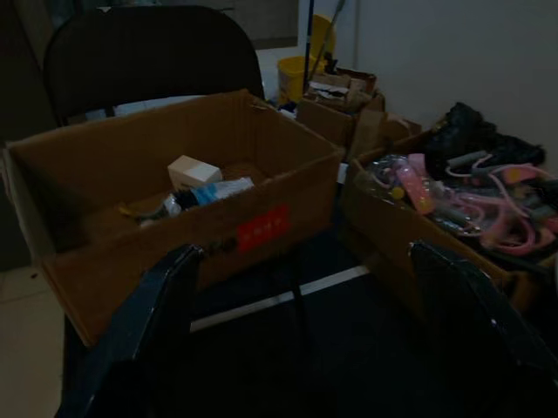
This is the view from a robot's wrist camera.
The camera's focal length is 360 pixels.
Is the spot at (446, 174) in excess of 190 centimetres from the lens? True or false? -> False.
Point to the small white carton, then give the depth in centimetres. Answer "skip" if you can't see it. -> (192, 171), 66.0 centimetres
